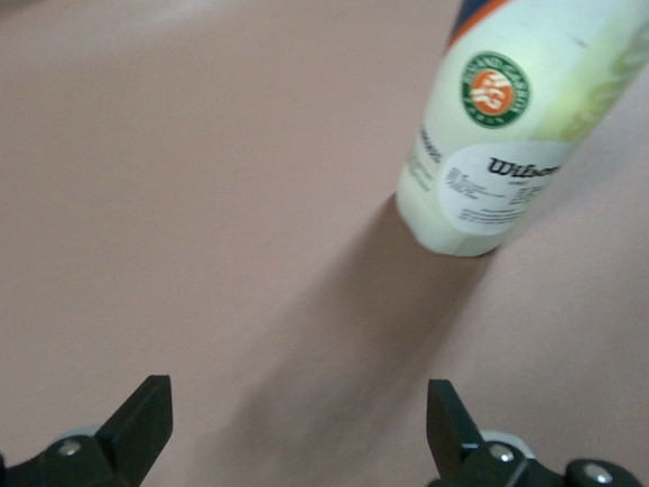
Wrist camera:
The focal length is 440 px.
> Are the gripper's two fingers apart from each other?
Yes, they're apart
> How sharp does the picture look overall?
It's somewhat soft and slightly blurry, though the larger lettering can still be read.
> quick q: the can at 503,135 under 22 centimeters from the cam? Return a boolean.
True
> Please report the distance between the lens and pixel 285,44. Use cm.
The depth is 36 centimeters.
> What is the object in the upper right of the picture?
A tennis ball can
